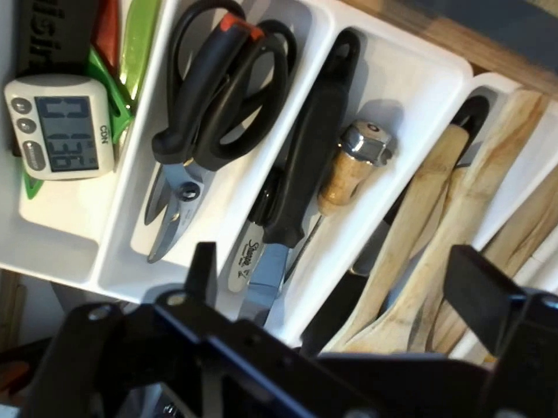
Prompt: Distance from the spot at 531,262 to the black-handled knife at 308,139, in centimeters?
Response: ~22.5 cm

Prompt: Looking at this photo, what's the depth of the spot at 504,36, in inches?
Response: ~8.1 in

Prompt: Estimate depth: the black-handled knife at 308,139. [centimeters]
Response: ~30.5 cm

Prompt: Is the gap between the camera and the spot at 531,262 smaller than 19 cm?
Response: no

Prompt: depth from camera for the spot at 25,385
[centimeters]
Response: ~39.3 cm

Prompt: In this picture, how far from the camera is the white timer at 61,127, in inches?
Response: ~11.4 in

